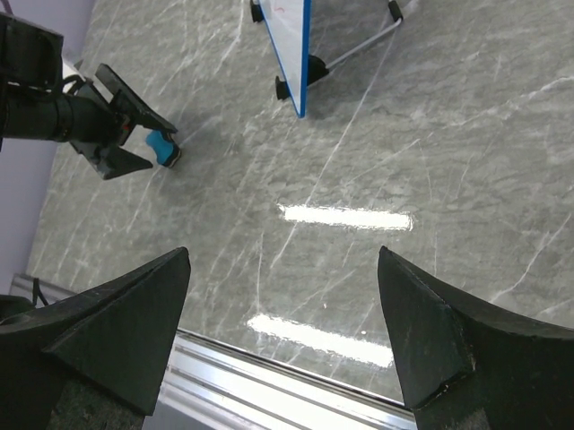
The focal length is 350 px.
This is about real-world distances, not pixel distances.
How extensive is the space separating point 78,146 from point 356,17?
399 millimetres

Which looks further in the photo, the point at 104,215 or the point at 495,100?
the point at 104,215

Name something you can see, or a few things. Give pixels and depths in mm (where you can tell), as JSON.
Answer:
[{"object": "board", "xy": [300, 54], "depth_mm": 334}, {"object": "wire stand", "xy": [374, 38]}, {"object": "eraser", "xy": [162, 148], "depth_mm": 550}, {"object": "alu rail", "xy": [269, 376], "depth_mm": 405}]

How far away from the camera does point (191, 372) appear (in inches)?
18.19

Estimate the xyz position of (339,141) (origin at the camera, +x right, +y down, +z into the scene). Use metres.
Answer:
(0.054, -0.085, 0.421)

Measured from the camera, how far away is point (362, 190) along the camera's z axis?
395 mm

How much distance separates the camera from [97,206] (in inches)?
25.33

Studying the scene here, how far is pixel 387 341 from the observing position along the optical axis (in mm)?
351

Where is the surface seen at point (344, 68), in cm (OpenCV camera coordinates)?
(6.3, -18.1, 43.8)

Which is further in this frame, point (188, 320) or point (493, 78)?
point (188, 320)

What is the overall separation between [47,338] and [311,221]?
360 mm

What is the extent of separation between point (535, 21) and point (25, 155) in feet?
2.95

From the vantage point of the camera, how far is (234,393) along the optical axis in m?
0.42

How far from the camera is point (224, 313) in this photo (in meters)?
0.46

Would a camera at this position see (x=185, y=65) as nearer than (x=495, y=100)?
No

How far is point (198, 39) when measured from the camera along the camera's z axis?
0.59m

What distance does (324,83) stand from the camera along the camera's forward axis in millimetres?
448

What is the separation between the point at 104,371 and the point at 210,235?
41.6cm
